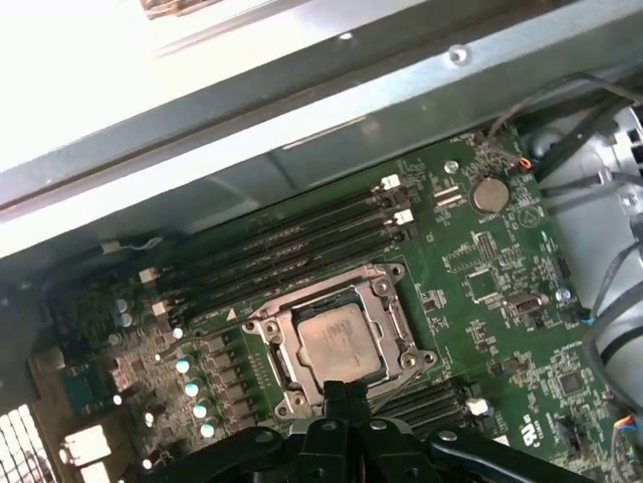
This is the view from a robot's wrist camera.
The spot at pixel x=32, y=335 lies at roughly 7.7 in from the camera.
The spot at pixel x=25, y=116 lies at roughly 10.5 in from the camera.
The spot at pixel x=55, y=340 lies at roughly 8.9 in from the camera.
The spot at pixel x=212, y=391 lies at roughly 9.5 in from the camera.
The spot at pixel x=342, y=463 lies at roughly 3.6 in from the camera.
The spot at pixel x=377, y=458 lies at roughly 3.8 in from the camera.
